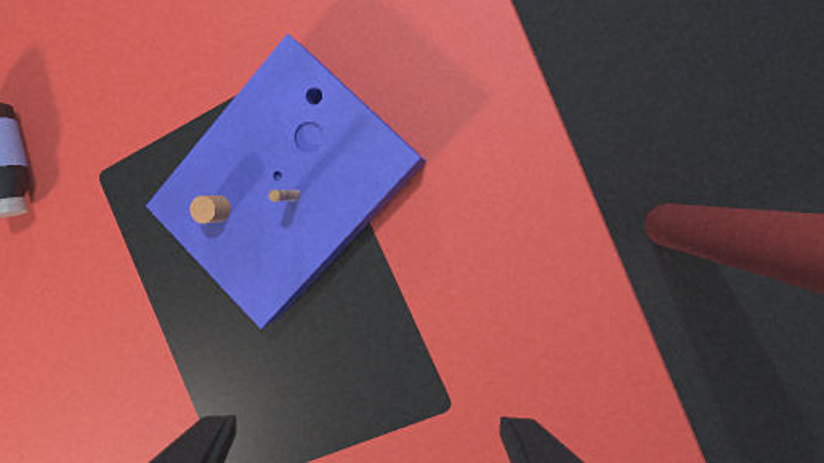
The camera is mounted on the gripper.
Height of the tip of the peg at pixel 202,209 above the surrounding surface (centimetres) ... 2.6
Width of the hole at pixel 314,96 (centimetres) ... 1.4
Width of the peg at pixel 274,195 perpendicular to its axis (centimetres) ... 0.9
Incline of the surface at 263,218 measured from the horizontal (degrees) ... 0
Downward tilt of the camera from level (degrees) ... 81
